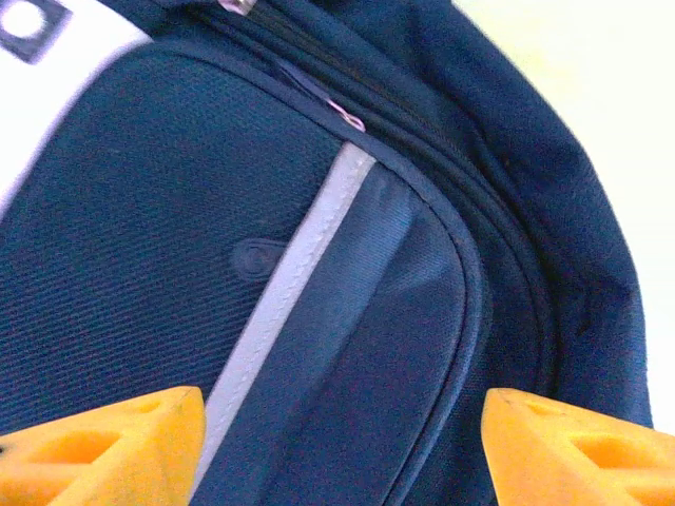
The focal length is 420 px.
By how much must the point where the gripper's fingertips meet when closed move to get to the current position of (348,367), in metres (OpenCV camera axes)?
(0.002, 0.005, 0.031)

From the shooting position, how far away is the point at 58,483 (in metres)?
0.06

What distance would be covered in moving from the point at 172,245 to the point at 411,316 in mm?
78

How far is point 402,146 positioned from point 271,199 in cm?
4.6

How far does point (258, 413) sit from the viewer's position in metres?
0.12

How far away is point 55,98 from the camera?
0.487 ft

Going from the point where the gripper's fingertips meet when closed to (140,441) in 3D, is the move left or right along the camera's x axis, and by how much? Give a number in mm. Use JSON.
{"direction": "left", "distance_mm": 33}

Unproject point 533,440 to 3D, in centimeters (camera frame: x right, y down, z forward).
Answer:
(3.3, 3.2, 6.9)

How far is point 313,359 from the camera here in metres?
0.12

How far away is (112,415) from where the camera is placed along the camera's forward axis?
7.5 centimetres

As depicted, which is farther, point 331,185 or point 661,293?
point 661,293

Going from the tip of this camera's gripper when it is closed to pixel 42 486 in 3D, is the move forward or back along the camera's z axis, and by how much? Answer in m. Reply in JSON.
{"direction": "back", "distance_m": 0.034}

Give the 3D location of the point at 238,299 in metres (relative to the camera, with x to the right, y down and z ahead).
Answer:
(-0.030, 0.014, 0.124)

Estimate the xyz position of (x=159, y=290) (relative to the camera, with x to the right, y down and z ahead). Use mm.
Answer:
(-56, 12, 129)

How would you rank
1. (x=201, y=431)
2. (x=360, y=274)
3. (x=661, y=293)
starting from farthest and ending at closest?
(x=661, y=293)
(x=360, y=274)
(x=201, y=431)

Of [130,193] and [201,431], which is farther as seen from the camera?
[130,193]

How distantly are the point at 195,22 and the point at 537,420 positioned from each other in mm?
164

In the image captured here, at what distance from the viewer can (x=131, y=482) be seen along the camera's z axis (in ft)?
0.20

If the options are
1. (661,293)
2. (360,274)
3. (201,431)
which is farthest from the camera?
(661,293)

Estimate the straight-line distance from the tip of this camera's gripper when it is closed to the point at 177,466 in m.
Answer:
0.04

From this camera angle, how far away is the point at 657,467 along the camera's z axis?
0.06 m

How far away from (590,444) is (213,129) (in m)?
0.13

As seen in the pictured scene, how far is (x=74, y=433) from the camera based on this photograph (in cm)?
7.1

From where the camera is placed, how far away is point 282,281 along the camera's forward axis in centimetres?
12.3

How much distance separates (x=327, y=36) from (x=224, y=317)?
10.0 cm

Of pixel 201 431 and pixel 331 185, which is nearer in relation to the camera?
pixel 201 431
